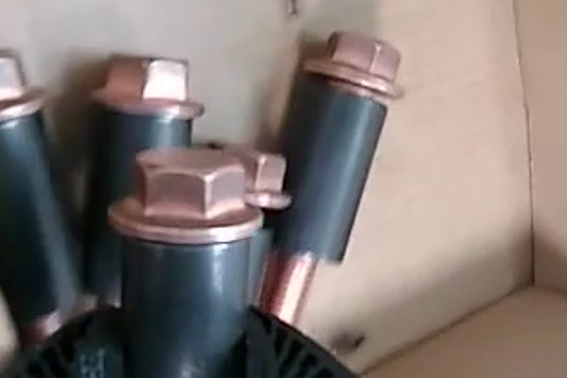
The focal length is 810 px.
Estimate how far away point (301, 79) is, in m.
0.18
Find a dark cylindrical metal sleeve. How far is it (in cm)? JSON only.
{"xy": [183, 291], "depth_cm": 11.5}
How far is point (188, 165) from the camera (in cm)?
11.5
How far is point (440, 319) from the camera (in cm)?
23.0
